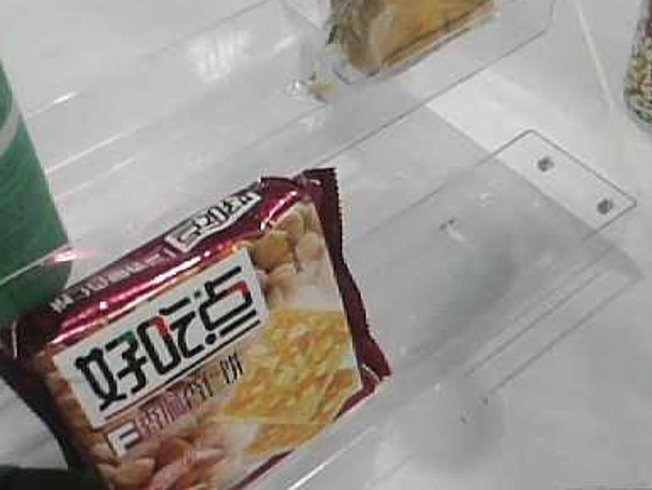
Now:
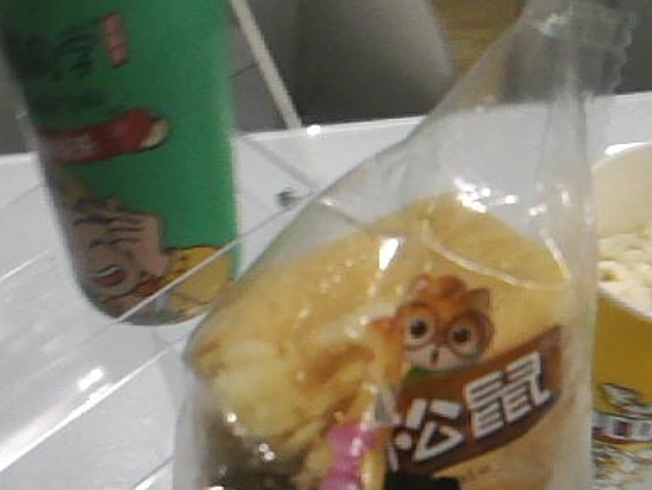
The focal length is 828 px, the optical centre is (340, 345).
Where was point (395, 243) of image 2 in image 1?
out of view
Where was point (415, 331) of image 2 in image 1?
out of view
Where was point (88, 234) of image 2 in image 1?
out of view
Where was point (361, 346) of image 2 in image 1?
out of view
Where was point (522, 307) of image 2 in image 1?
out of view
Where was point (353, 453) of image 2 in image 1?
out of view
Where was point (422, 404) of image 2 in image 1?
out of view
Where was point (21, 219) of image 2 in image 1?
out of view
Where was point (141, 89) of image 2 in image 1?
out of view
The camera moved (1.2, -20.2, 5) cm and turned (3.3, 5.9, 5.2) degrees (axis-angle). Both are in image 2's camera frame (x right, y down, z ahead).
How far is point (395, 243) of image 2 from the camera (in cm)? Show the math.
Same point in image 1: out of view, so can't triangulate
Depth ≈ 11.7 cm
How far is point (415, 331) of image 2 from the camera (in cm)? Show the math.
Same point in image 1: out of view, so can't triangulate
Depth ≈ 11.4 cm
